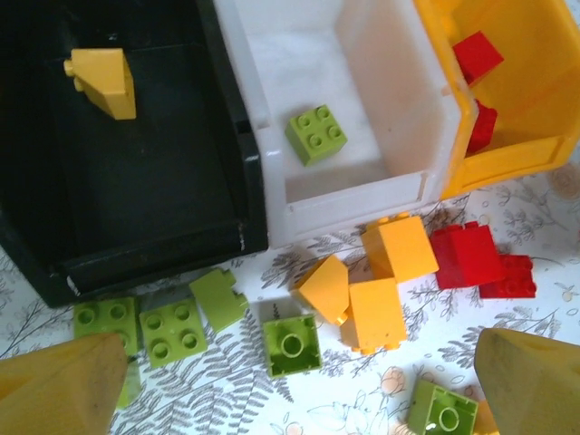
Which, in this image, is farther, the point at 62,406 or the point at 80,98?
the point at 80,98

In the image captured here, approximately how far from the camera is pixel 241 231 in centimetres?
19.6

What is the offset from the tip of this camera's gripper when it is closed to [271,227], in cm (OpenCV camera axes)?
(-1.4, -2.9, 10.7)

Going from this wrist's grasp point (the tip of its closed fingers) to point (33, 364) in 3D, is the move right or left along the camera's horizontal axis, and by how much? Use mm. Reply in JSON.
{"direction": "left", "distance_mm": 56}

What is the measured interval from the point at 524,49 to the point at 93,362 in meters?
0.336

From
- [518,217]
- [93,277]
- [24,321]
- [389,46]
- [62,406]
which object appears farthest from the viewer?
[518,217]

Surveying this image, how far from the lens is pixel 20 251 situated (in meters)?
0.155

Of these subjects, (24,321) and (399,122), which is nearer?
(24,321)

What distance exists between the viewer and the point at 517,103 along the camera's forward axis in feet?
0.939

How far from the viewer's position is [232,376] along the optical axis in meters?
0.218

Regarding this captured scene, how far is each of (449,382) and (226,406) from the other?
153 mm

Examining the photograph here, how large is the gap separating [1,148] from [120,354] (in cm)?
12.5

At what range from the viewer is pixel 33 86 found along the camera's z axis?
0.208 m

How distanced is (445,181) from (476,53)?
124 millimetres

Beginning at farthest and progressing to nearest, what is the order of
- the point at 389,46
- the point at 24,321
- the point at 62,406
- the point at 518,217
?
the point at 518,217
the point at 389,46
the point at 24,321
the point at 62,406

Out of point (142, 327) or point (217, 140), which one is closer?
point (142, 327)

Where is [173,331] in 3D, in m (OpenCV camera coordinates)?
(-0.067, 0.064, 0.198)

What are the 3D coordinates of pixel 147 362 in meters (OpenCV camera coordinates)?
(-0.087, 0.087, 0.210)

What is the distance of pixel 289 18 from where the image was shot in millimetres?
268

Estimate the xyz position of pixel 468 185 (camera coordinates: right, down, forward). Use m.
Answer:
(0.122, -0.023, 0.244)

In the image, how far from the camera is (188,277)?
0.226 metres

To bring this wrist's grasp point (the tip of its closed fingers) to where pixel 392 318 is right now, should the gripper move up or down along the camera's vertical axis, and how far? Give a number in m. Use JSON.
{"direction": "down", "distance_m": 0.027}

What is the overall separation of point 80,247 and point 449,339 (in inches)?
10.00

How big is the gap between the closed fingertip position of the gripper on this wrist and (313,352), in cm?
12.7

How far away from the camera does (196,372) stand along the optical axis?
0.703 ft

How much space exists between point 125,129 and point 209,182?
0.068 m

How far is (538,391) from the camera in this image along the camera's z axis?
7.1 cm
